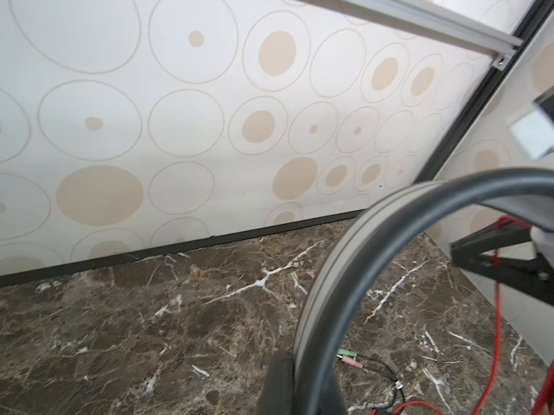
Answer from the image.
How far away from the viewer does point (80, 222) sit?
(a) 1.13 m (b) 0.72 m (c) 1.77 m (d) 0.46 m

(d)

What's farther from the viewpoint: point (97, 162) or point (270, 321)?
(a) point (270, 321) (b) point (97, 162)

(a)

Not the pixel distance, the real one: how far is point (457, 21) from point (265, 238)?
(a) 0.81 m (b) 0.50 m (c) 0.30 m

(b)

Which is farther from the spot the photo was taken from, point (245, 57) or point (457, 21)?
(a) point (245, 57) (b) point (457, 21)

(b)

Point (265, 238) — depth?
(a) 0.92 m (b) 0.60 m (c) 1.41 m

(b)

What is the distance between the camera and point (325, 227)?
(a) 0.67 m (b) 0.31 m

(a)

